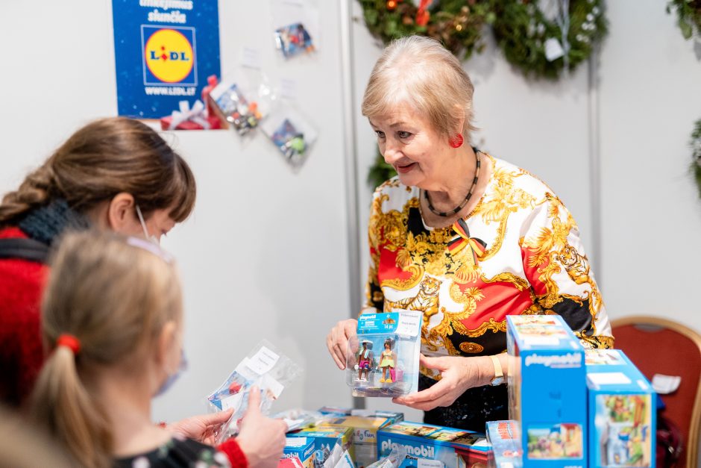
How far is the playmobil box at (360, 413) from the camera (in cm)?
204.5
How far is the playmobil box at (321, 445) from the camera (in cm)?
181.9
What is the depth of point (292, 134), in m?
2.740
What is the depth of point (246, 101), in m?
2.625
